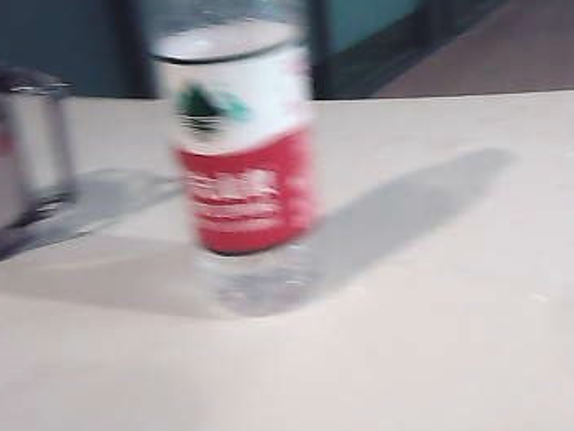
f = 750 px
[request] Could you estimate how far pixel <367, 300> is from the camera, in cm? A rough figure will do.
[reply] 37 centimeters
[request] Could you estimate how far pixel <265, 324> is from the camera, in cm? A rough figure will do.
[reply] 37 centimeters
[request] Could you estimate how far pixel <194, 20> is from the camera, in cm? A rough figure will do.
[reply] 31 centimeters
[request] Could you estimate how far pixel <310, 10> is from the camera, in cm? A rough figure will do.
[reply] 306 centimeters
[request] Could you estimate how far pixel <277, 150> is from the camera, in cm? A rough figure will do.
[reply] 33 centimeters
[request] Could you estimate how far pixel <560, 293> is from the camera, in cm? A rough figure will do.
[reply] 36 centimeters
